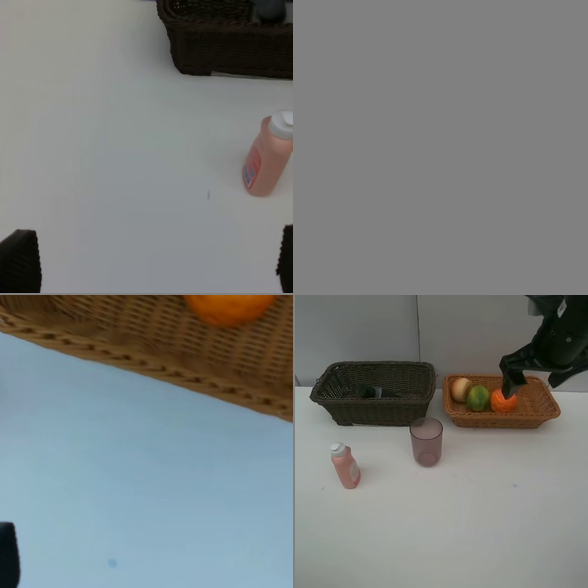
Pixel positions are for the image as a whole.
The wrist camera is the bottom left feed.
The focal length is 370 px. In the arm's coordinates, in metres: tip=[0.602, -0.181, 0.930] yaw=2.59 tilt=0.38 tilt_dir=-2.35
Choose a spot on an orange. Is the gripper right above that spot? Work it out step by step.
Orange: pixel (229, 307)
Spot straight below the gripper: (130, 474)
Error right in the picture ≈ 0.069 m
Error up in the picture ≈ 0.123 m
Picture right, in the arm's axes = (cos(yaw), sin(yaw)) = (cos(2.59), sin(2.59)) = (-0.852, 0.524)
Picture up, in the arm's axes = (-sin(yaw), cos(yaw)) = (-0.524, -0.852)
Move = error right · picture right + error up · picture up = 0.069 · (-0.852, 0.524) + 0.123 · (-0.524, -0.852) = (-0.123, -0.069) m
Goal = tip + move = (0.602, -0.181) + (-0.123, -0.069) = (0.479, -0.250) m
Distance to move = √((-0.123)² + (-0.069)²) = 0.141 m
Lined up (within 0.02 m)? 0.141 ≥ 0.02, so no
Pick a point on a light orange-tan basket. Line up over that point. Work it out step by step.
Light orange-tan basket: pixel (135, 353)
Spot straight below the gripper: (130, 474)
Error right in the picture ≈ 0.001 m
Error up in the picture ≈ 0.090 m
Picture right, in the arm's axes = (cos(yaw), sin(yaw)) = (cos(2.59), sin(2.59)) = (-0.852, 0.524)
Picture up, in the arm's axes = (-sin(yaw), cos(yaw)) = (-0.524, -0.852)
Move = error right · picture right + error up · picture up = 0.001 · (-0.852, 0.524) + 0.090 · (-0.524, -0.852) = (-0.048, -0.076) m
Goal = tip + move = (0.602, -0.181) + (-0.048, -0.076) = (0.554, -0.257) m
Distance to move = √((-0.048)² + (-0.076)²) = 0.090 m
Lined up before the move (within 0.02 m)? 0.090 ≥ 0.02, so no
